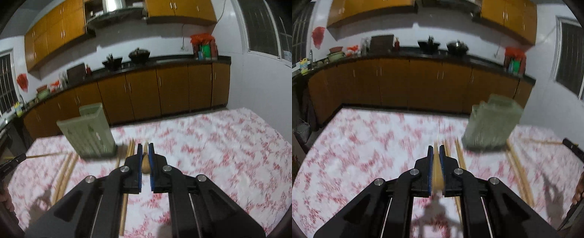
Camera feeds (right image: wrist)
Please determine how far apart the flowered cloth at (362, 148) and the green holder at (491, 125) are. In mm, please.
Approximately 328 millimetres.
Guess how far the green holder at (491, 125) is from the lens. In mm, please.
254 millimetres or so.
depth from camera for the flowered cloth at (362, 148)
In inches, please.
Roughly 9.6 inches.
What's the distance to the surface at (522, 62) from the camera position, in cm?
Depth: 146.0 centimetres.
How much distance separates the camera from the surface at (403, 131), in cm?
The surface at (403, 131) sits about 32.6 centimetres away.
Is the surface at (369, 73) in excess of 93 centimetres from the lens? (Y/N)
Y.
